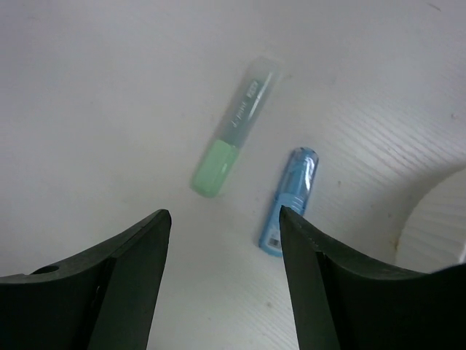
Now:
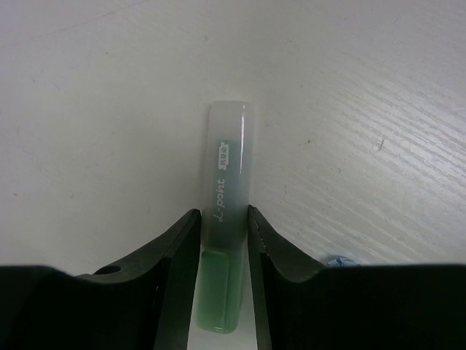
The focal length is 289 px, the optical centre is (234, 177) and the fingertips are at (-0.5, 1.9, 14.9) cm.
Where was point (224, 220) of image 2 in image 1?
[237, 127]
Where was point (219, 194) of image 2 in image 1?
[240, 110]
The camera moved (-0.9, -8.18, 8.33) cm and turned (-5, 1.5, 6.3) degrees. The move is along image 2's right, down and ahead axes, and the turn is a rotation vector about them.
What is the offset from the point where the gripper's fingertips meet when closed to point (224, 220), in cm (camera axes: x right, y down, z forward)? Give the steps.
Match in image 1: (237, 127)
Lens distortion: small
Without the rotation = (237, 127) rotated by (5, -1.5, -6.3) degrees = (222, 101)
Shift in y = 101 - 220 = -119 px
Pixels from centre = 101 - 177 = -76 px
Depth = (focal length · move down - pixels from centre · move ahead) / shift = (289 · (-8.18) - (-76) · 8.33) / (-119) = (-2364.02 - (-633.08)) / (-119) = -1730.94 / (-119) = 14.5 cm
Right of the camera = (x - centre x) · depth / focal length = (224 - 234) · 14.5 / 289 = -0.5 cm
Down from the camera = (y - centre y) · depth / focal length = (220 - 177) · 14.5 / 289 = 2.2 cm
From the fingertips = (right, down, depth) - fingertips = (-0.5, 2.2, 14.5) - (-0.5, 1.9, 14.9) = (0.0, 0.3, -0.4) cm
Is that point where the fingertips would close? yes
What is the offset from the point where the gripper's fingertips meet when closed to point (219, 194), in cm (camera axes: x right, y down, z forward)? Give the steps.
Match in image 1: (240, 110)
Lens distortion: small
Without the rotation = (240, 110) rotated by (5, -1.5, -6.3) degrees = (224, 83)
Shift in y = 83 - 194 = -111 px
Pixels from centre = 83 - 177 = -94 px
Depth = (focal length · move down - pixels from centre · move ahead) / shift = (289 · (-8.18) - (-94) · 8.33) / (-111) = (-2364.02 - (-783.02)) / (-111) = -1581 / (-111) = 14.2 cm
Right of the camera = (x - centre x) · depth / focal length = (219 - 234) · 14.2 / 289 = -0.7 cm
Down from the camera = (y - centre y) · depth / focal length = (194 - 177) · 14.2 / 289 = 0.8 cm
From the fingertips = (right, down, depth) - fingertips = (-0.7, 0.8, 14.2) - (-0.5, 1.9, 14.9) = (-0.2, -1.1, -0.7) cm
Is that point where the fingertips would close? maybe
